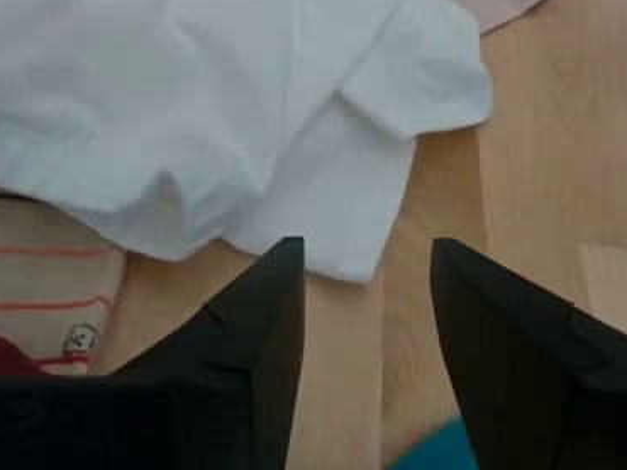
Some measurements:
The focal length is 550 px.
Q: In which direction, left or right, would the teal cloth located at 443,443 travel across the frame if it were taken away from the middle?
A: Right
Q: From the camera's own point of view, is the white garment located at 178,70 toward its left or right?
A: Left
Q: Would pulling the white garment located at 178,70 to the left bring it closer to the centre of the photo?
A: No
